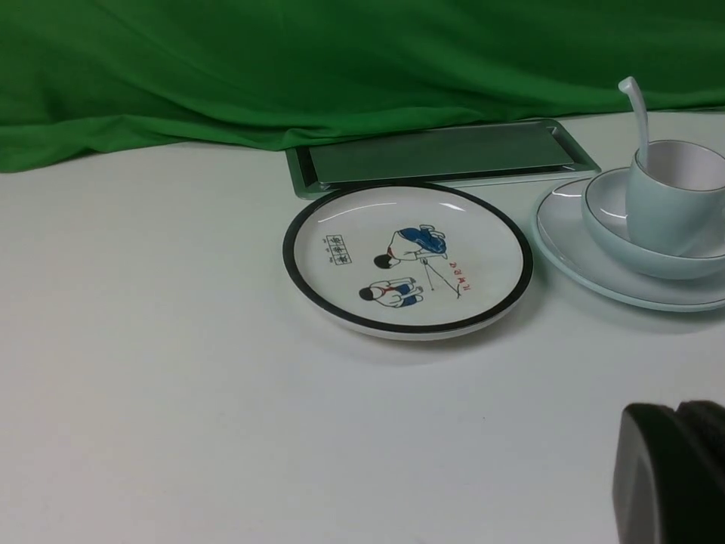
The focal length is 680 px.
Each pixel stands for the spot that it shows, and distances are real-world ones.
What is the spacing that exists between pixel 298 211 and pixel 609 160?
323 mm

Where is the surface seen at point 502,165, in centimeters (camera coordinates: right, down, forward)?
(13.6, -10.3, 65.7)

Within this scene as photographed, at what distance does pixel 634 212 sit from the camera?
1.673 feet

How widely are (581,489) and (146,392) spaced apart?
266mm

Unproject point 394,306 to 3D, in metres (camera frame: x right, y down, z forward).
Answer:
(0.023, 0.025, 0.489)

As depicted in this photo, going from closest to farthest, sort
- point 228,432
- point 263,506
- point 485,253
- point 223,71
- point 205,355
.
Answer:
point 263,506 < point 228,432 < point 205,355 < point 485,253 < point 223,71

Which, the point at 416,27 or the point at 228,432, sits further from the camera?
the point at 416,27

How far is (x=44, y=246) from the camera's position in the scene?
54.3cm

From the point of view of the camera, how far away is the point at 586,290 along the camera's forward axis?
518 mm

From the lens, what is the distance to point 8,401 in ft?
1.393

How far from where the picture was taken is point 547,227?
0.559 m

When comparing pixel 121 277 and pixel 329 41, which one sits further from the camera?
pixel 329 41

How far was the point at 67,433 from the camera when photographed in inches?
16.02

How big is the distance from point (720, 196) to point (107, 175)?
19.84 inches

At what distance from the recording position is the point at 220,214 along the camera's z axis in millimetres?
584

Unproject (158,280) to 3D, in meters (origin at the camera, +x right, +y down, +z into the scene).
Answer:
(-0.149, 0.006, 0.514)

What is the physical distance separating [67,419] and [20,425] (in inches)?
1.00

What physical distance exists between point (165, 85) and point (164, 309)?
0.257 meters

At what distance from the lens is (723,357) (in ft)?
1.526

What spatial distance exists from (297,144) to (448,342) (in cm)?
29.0

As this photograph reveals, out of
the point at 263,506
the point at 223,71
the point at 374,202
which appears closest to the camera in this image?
the point at 263,506

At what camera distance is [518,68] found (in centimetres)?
70.7

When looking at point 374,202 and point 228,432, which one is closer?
point 228,432
